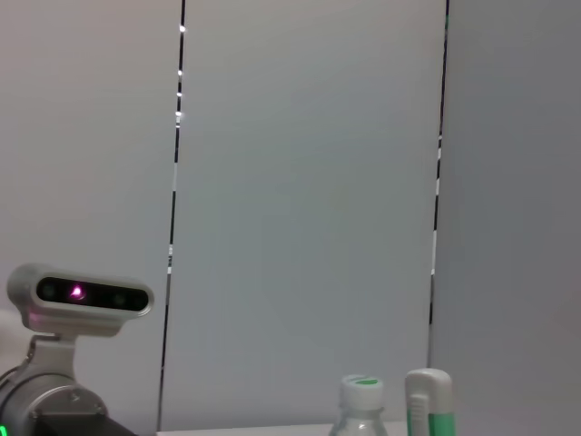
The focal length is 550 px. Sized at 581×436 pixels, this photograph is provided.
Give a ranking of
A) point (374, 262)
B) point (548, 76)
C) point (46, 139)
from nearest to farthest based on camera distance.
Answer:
1. point (548, 76)
2. point (46, 139)
3. point (374, 262)

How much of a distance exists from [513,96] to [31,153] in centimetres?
63.2

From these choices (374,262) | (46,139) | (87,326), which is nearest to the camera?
(87,326)

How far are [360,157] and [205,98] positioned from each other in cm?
24.5

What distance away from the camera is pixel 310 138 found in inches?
32.23

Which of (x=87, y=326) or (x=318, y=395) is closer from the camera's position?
(x=87, y=326)

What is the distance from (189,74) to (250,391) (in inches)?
18.36

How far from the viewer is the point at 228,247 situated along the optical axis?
0.80 metres

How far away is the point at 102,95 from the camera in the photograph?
2.493 feet

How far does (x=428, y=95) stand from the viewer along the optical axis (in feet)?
2.80

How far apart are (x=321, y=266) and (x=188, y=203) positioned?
8.59 inches

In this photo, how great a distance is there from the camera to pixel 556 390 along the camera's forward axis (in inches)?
23.87

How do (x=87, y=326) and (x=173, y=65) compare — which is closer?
(x=87, y=326)

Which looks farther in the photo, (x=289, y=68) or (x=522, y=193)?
(x=289, y=68)

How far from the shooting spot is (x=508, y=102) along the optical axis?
2.319 feet

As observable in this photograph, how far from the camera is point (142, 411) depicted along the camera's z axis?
30.61 inches

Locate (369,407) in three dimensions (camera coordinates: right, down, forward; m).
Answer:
(0.052, 0.132, 0.389)

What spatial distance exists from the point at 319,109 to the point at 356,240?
8.06 inches

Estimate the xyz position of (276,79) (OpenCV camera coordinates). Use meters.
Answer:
(-0.030, -0.205, 0.807)

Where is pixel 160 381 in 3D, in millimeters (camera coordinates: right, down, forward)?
(-193, 230, 782)

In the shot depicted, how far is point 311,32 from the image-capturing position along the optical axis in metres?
0.82

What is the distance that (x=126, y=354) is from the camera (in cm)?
77.3

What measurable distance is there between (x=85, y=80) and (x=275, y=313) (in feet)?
1.38
